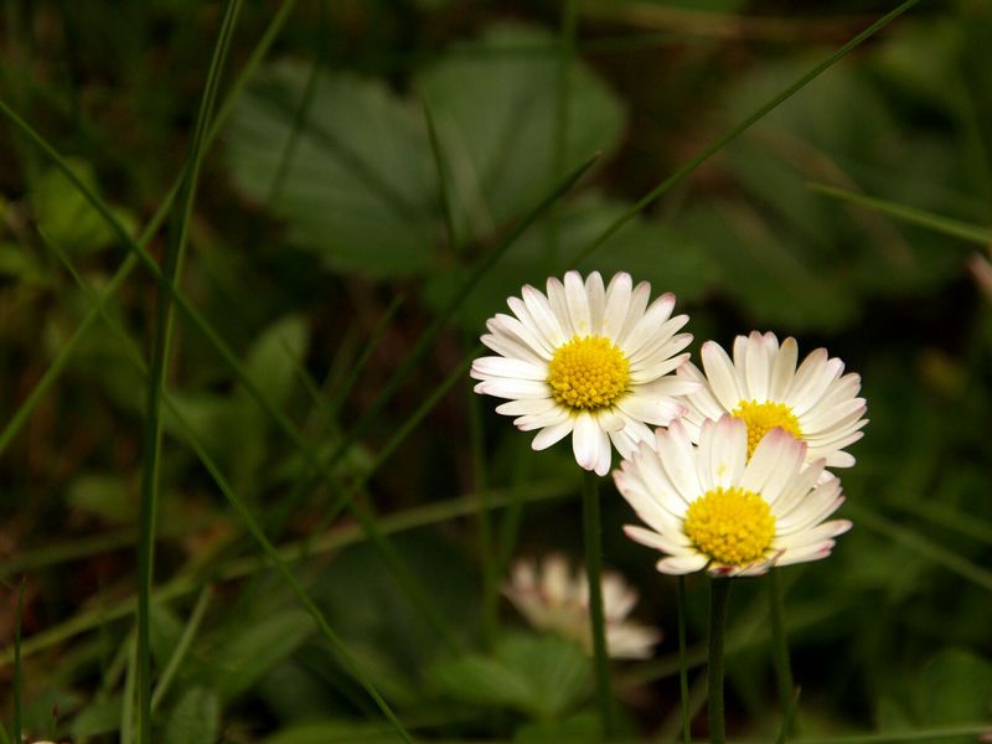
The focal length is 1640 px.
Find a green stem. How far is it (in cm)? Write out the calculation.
Pixel: (780, 641)
Edges: (773, 568), (790, 727)
Apparent size = √((790 - 773)² + (727 - 568)²) = 160 px
True size ≈ 1.8 cm
Depth = focal length · true size / apparent size = 1640 · 1.8 / 160 = 18.4 cm
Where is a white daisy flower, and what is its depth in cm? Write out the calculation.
Pixel: (730, 499)
Edges: (616, 484), (850, 523)
Apparent size = √((850 - 616)² + (523 - 484)²) = 237 px
True size ≈ 2.3 cm
Depth = focal length · true size / apparent size = 1640 · 2.3 / 237 = 15.9 cm
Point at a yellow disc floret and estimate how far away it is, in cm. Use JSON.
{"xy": [730, 525], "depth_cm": 15.9}
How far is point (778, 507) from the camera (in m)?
0.16
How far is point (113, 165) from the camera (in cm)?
26.6
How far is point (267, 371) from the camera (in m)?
0.23
